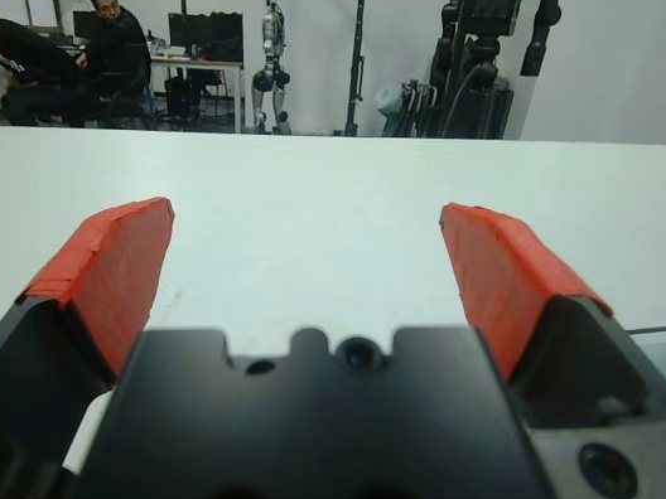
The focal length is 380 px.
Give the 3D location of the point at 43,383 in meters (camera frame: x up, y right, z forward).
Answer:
(-0.025, -0.053, 0.066)

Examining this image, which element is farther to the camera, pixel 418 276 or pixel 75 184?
pixel 75 184

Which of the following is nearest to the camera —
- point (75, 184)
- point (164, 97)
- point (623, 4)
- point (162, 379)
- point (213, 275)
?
point (162, 379)

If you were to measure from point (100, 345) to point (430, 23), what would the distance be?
9.959 ft

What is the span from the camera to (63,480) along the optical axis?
0.059 meters

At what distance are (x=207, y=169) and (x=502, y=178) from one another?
0.375 metres

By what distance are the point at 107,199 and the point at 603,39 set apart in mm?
2791

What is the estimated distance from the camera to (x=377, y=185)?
1.446ft

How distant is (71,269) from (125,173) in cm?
40.1

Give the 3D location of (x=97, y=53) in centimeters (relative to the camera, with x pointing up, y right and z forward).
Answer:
(122.6, -146.8, 226.0)

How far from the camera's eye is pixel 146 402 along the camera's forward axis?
1.87 inches

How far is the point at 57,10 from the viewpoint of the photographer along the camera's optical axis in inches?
137.52

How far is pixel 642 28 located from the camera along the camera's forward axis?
7.213 feet

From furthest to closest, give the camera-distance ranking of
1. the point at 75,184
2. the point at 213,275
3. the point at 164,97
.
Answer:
the point at 164,97
the point at 75,184
the point at 213,275

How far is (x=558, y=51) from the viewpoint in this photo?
2194 millimetres

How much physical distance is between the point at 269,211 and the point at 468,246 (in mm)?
258

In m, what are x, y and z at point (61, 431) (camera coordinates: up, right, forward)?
(-0.035, -0.052, 0.070)

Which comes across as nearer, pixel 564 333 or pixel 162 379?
pixel 162 379

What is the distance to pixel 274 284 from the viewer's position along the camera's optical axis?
240mm

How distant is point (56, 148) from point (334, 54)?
8.109ft

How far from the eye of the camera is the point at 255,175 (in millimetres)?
444

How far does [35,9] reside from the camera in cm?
333.7

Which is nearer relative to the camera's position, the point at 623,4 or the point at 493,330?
the point at 493,330
